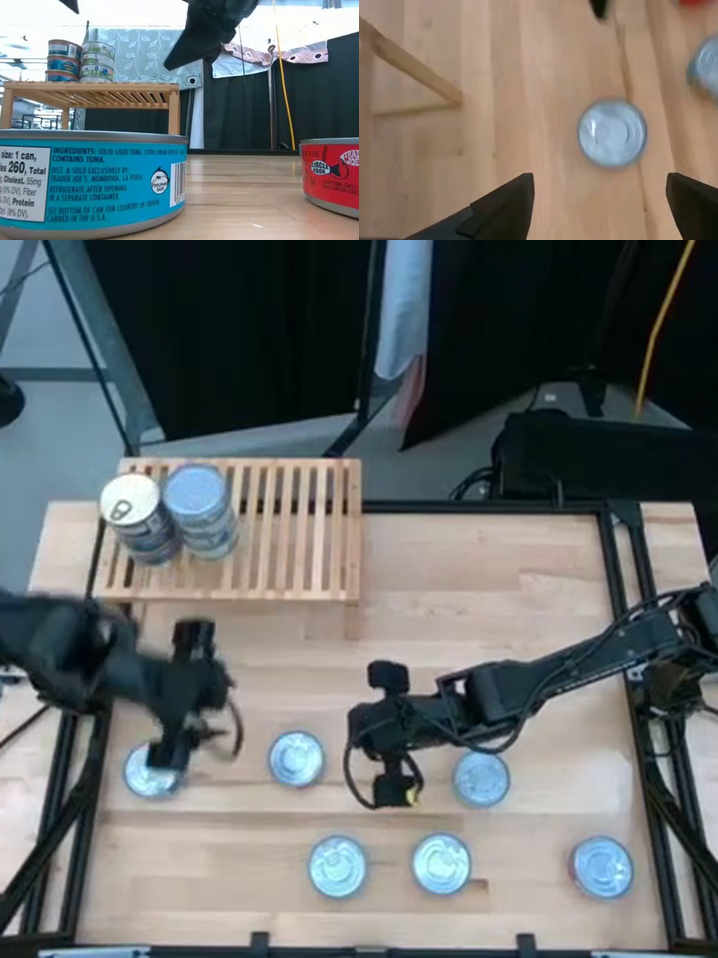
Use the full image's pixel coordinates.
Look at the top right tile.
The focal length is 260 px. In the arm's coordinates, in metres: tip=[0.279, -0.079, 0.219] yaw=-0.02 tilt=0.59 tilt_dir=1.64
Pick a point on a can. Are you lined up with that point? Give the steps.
Can: pixel (612, 132)
Going straight down, the gripper lands at: (595, 201)
Error right in the image ~ 0.021 m
Error up in the image ~ 0.081 m
Image right, in the arm's axes = (cos(yaw), sin(yaw)) = (cos(-0.02), sin(-0.02)) = (1.000, -0.020)
Image up, in the arm's axes = (-sin(yaw), cos(yaw)) = (0.020, 1.000)
Move = error right * image right + error up * image up = 0.021 * (1.000, -0.020) + 0.081 * (0.020, 1.000) = (0.023, 0.081) m
New position = tip + move = (0.279, -0.079) + (0.023, 0.081) = (0.302, 0.002) m
Length of the move = sqrt(0.023**2 + 0.081**2) = 0.084 m
Lined up (within 0.02 m)? 0.084 >= 0.02, so no
